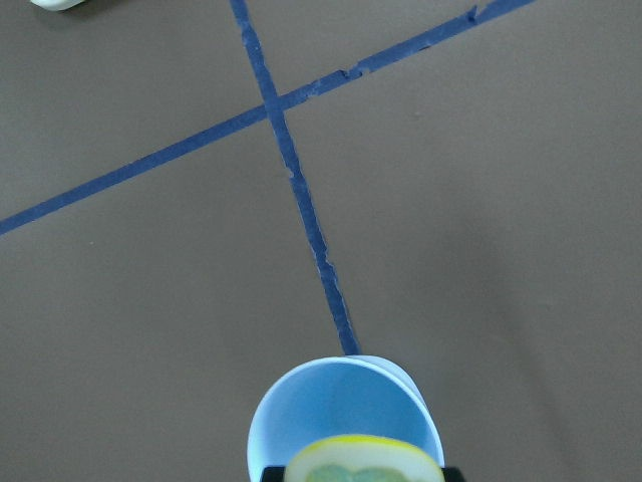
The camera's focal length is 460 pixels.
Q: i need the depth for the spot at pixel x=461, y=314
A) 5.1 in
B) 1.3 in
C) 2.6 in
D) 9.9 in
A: D
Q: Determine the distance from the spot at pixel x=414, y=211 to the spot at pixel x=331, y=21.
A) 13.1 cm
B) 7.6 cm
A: A
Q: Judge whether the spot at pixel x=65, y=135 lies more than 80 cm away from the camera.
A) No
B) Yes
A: A
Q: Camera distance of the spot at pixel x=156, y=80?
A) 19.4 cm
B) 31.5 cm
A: B
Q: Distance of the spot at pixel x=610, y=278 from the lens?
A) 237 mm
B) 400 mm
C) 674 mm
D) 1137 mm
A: A
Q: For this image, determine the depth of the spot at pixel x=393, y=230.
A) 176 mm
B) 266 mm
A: B
